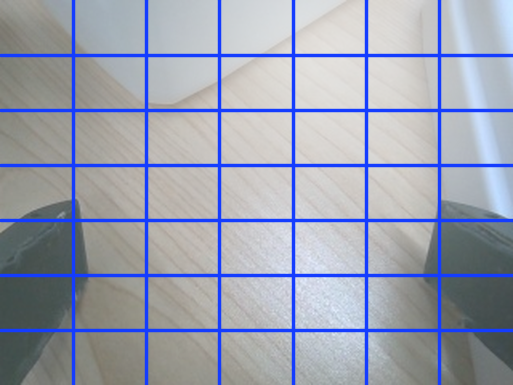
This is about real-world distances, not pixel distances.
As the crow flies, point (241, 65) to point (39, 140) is 7.4 centimeters.
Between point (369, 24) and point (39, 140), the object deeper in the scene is point (369, 24).
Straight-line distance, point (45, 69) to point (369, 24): 13.0 centimeters.
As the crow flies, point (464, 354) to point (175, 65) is 10.9 centimeters.
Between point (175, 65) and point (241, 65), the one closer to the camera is point (175, 65).
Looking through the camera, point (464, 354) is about 9.3 centimeters away.
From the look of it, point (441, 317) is 9.6 centimeters from the camera.
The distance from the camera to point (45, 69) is 12.5 centimeters.
